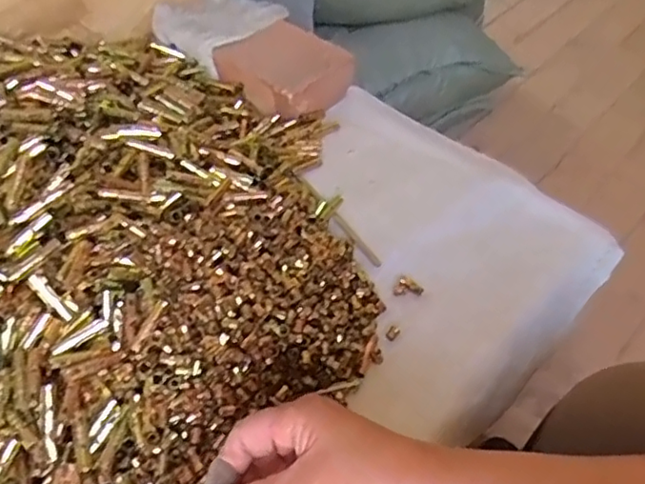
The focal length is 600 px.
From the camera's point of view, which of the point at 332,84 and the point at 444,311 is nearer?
the point at 444,311

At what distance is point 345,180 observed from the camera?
2.016 feet

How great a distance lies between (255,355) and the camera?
1.471 feet

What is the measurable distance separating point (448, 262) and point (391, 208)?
0.265 ft

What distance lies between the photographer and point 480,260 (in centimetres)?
54.7

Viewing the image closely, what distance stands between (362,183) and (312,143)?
0.079 m

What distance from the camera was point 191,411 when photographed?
1.430ft

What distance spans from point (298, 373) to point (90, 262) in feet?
0.571

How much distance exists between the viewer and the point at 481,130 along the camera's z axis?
5.263ft

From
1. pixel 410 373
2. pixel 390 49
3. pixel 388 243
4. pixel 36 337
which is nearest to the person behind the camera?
pixel 36 337

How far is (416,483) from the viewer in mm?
323

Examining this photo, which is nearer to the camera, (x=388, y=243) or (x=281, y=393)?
(x=281, y=393)

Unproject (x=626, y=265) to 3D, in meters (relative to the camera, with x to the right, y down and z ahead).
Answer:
(0.617, 0.047, 1.192)

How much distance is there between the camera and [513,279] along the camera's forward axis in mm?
542

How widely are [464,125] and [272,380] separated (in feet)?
4.192

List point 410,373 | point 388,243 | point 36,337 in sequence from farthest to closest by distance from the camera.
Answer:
point 388,243 → point 410,373 → point 36,337

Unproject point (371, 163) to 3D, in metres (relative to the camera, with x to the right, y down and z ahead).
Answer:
(0.051, -0.082, 0.626)

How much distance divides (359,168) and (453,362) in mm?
229

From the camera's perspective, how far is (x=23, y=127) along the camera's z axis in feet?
1.535

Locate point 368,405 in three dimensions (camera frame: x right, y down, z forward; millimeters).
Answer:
(36, 127, 469)

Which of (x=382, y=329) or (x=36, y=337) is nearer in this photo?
(x=36, y=337)

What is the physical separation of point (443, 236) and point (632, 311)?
2.607 feet

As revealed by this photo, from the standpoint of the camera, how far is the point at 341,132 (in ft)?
2.163
